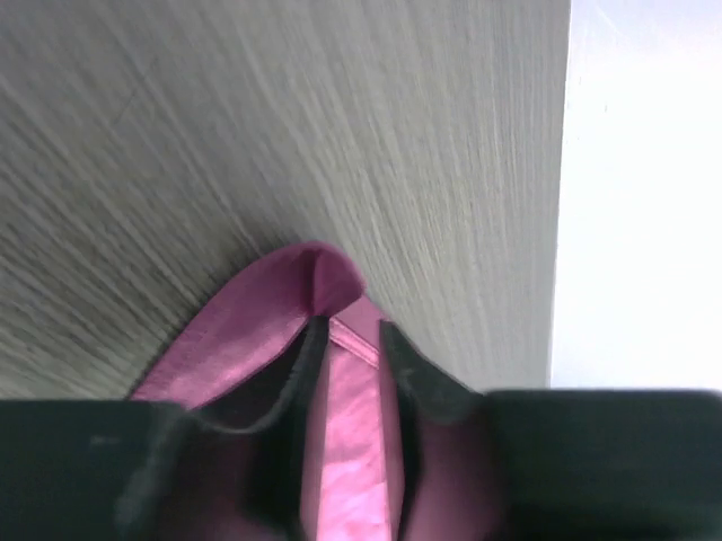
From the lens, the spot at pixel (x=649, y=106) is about 0.24 m away.
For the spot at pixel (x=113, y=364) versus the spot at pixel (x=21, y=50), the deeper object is the spot at pixel (x=113, y=364).
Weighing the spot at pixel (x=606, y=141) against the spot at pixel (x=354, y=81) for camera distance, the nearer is the spot at pixel (x=354, y=81).
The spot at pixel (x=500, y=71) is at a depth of 0.21 m.
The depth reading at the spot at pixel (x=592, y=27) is 0.23 m.
